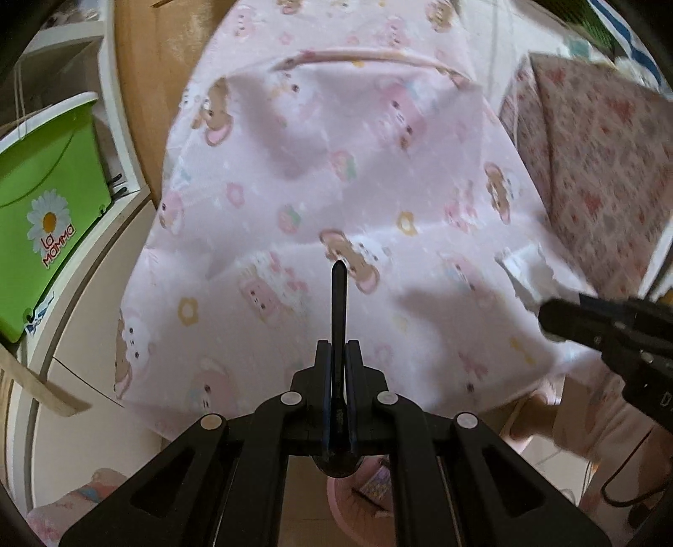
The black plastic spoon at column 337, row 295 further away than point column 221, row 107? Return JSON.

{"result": false}

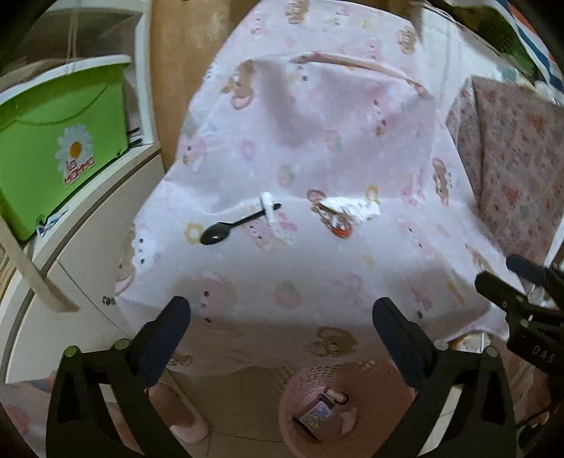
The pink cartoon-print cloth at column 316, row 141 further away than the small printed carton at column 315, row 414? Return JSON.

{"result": false}

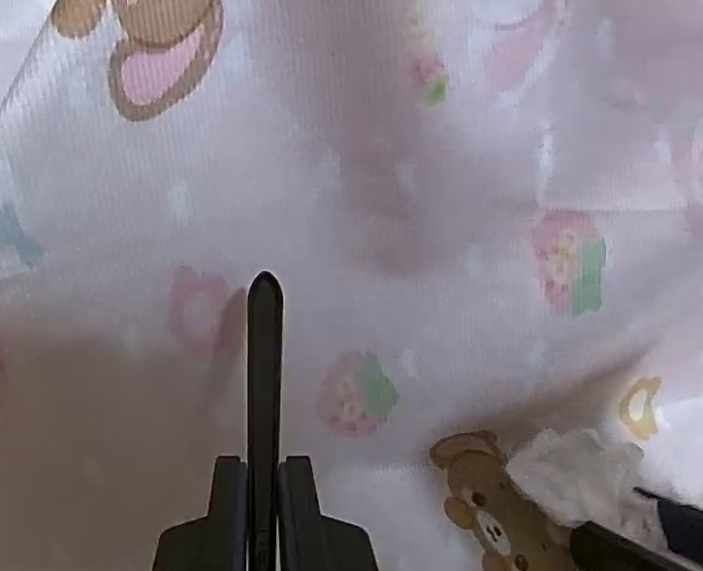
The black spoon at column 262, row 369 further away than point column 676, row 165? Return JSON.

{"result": false}

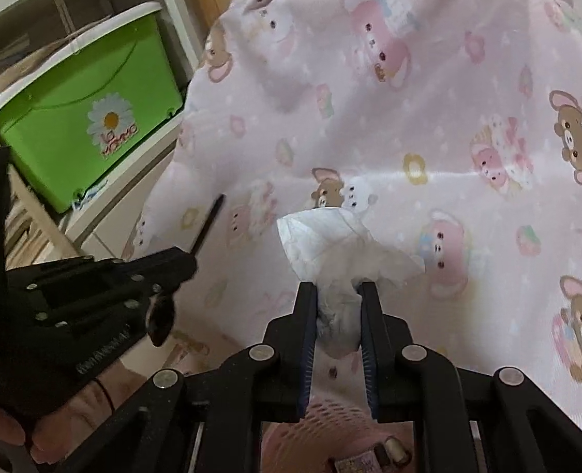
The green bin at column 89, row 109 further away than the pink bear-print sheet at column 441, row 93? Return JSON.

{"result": true}

